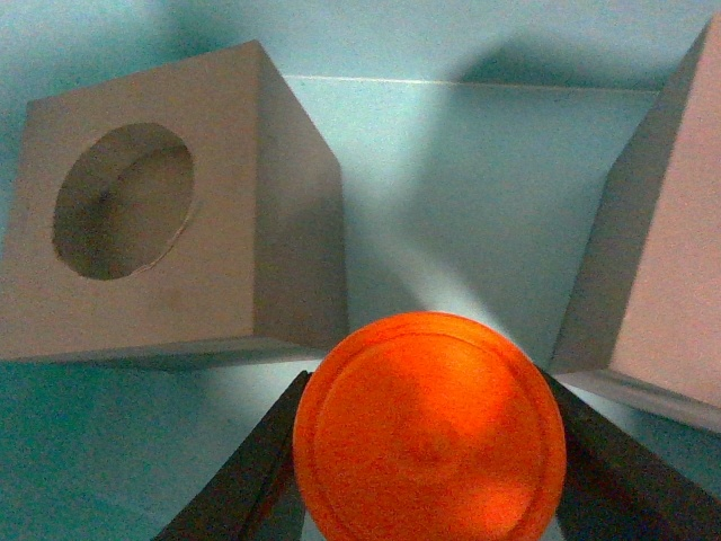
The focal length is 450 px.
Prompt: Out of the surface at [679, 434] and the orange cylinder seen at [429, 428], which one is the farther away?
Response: The surface at [679, 434] lies farther out.

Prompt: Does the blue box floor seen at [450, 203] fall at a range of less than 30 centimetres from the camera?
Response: yes

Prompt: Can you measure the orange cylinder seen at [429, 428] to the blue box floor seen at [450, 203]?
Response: 12.6 centimetres or so.

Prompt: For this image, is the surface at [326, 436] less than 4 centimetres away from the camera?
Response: no

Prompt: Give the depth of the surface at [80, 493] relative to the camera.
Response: It's 19.4 centimetres away.

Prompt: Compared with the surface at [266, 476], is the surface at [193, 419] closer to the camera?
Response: no

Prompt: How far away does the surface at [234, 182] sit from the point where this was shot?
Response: The camera is 11.6 centimetres from the surface at [234, 182].

